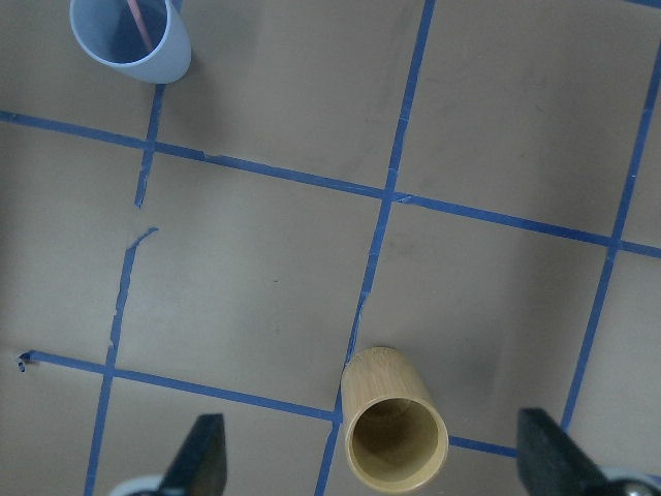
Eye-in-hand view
what in-plane offset gets the end effector aligned with the cup located at (136, 36) in the wrist cam view
I need it in millimetres. Count right and up as positive.
Answer:
(-200, 225)
Determine the lateral and vertical displacement of the end effector required to align it with the bamboo cylinder in the gripper frame. I need it in millimetres. Positive means right and up.
Answer:
(49, -155)
With 650 mm more along my pointing direction, would I still be short of the bamboo cylinder?
Answer:
no
